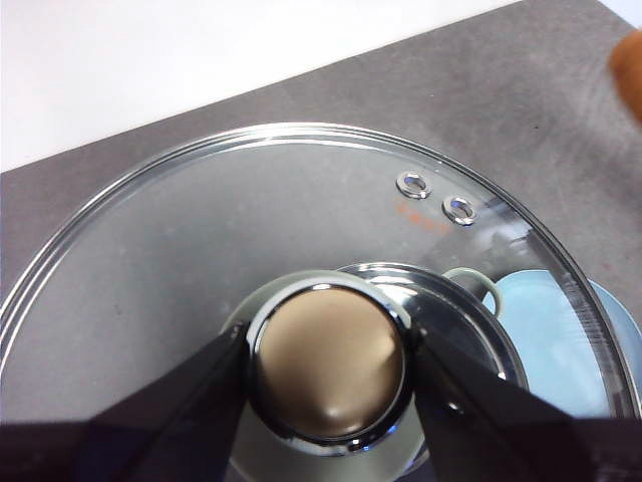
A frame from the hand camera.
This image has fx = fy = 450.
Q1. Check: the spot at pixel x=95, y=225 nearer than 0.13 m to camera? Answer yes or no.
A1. No

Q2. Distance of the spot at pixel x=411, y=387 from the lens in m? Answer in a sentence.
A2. From the lens, the spot at pixel x=411, y=387 is about 0.115 m away.

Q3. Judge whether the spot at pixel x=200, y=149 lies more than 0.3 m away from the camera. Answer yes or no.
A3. No

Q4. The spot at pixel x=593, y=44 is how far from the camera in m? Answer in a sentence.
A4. From the viewpoint of this photo, the spot at pixel x=593, y=44 is 0.893 m away.

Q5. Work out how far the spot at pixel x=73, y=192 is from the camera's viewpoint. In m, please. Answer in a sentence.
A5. Relative to the camera, the spot at pixel x=73, y=192 sits at a depth of 0.650 m.

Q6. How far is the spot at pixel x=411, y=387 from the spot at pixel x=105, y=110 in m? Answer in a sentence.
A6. The distance separating the spot at pixel x=411, y=387 and the spot at pixel x=105, y=110 is roughly 0.698 m.

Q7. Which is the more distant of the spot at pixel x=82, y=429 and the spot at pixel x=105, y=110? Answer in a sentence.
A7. Comparing the spot at pixel x=105, y=110 and the spot at pixel x=82, y=429, the more distant object is the spot at pixel x=105, y=110.

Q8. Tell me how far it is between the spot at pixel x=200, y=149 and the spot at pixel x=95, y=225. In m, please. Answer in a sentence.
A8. Going straight from the spot at pixel x=200, y=149 to the spot at pixel x=95, y=225 covers 0.056 m.

